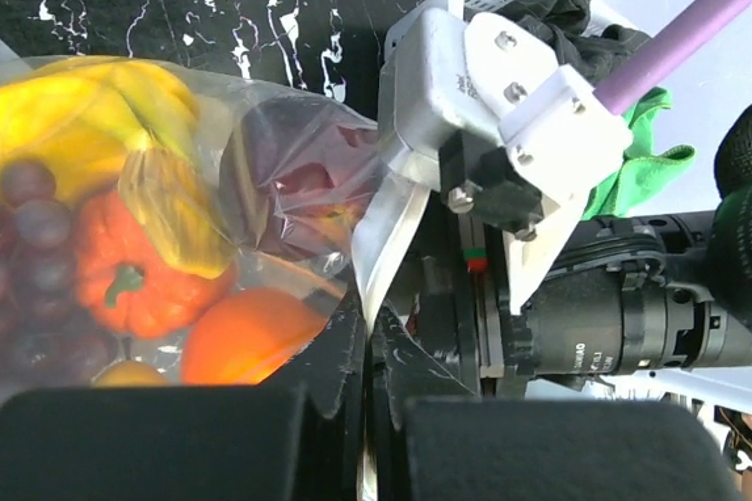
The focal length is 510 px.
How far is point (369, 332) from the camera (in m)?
0.115
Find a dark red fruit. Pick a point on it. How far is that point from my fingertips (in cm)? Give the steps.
Where the fingertips would meet: pixel (372, 306), depth ≈ 14.9 cm
Dark red fruit: pixel (25, 181), depth ≈ 20.2 cm
Forward = object depth − fingertip depth = 20.2 − 14.9 = 5.3 cm
Right of the fingertips ≈ -13.9 cm
Down from the fingertips ≈ -4.2 cm
Total distance = √(forward² + right² + down²) = √(5.3² + (-13.9)² + (-4.2)²) = 15.5 cm
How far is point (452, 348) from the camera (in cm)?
15.0
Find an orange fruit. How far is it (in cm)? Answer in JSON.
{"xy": [130, 373], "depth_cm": 20.5}
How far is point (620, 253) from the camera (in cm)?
16.7
